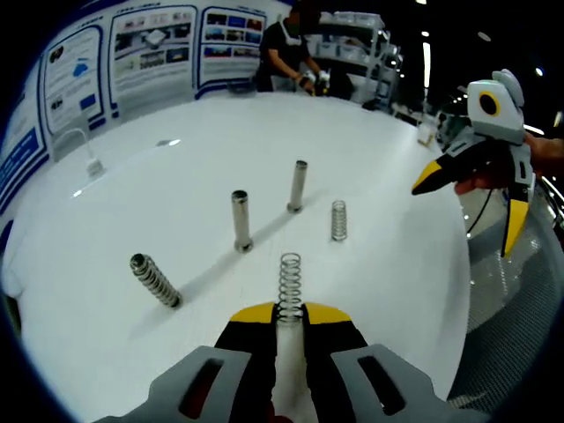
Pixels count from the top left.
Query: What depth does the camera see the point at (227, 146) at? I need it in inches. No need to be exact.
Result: roughly 13 in
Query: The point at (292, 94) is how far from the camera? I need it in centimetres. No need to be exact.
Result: roughly 111 cm
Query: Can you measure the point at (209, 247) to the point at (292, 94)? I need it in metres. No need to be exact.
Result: roughly 1.30 m
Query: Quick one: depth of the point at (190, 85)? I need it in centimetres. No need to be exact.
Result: roughly 73 cm
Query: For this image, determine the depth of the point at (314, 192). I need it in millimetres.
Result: roughly 236 mm
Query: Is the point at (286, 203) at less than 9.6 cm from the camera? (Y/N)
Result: N
